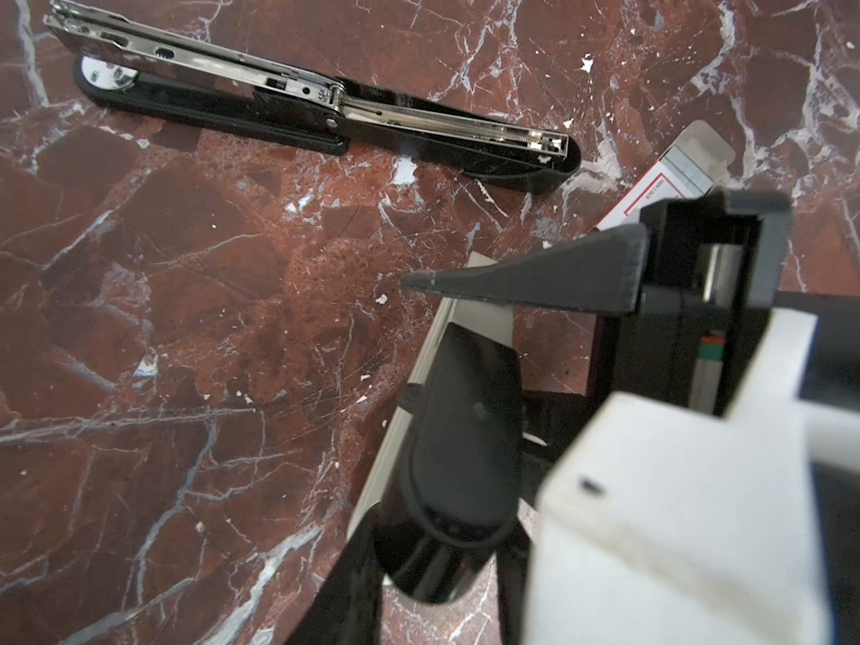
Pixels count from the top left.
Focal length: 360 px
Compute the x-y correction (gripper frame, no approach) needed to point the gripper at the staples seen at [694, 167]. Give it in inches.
Move the gripper 6.9 inches right and 2.6 inches up.
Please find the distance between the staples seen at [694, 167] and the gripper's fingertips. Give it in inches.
10.7 inches away.
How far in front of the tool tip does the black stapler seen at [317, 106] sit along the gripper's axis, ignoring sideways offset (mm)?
Looks like 164 millimetres.
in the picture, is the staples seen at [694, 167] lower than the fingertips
No.
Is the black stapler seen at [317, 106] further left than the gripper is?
yes
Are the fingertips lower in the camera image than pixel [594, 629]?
No.
